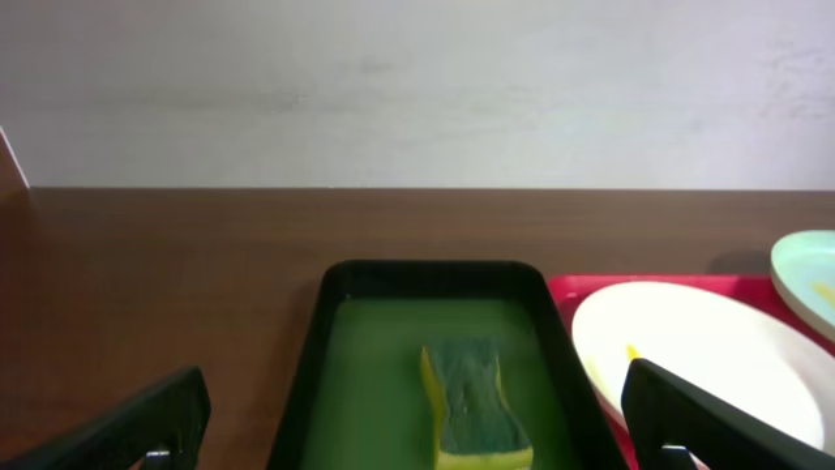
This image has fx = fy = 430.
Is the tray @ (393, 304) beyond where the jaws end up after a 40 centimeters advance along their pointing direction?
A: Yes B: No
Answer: B
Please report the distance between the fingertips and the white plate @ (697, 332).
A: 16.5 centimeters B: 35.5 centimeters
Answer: B
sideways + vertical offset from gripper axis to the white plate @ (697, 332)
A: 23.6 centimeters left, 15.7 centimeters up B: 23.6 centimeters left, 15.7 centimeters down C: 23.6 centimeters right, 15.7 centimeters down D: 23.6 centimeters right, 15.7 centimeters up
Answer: C
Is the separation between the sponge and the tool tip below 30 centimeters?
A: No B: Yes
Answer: B
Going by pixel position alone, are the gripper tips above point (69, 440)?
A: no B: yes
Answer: B
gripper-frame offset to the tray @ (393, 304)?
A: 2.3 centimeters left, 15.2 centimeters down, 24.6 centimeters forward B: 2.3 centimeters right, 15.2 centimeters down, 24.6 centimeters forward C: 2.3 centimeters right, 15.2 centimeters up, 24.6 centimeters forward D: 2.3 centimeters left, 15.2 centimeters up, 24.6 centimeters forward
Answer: A
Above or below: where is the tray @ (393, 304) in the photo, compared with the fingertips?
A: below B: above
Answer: B
